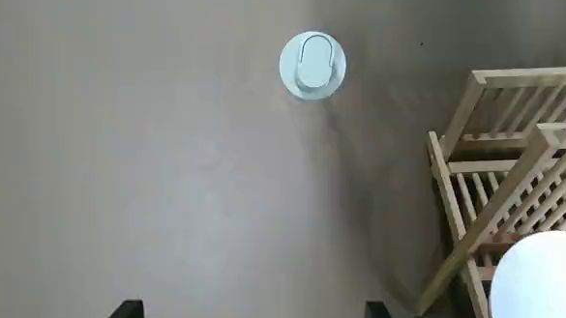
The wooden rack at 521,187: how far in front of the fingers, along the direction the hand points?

18.5 centimetres

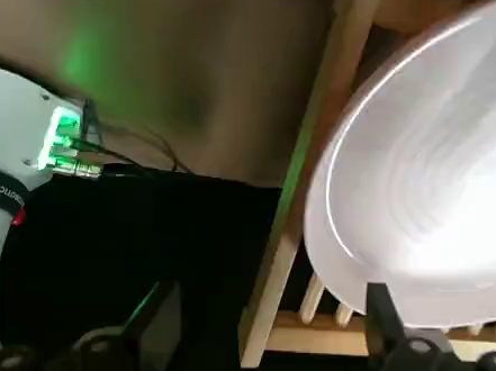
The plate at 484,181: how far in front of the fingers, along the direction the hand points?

5.8 centimetres

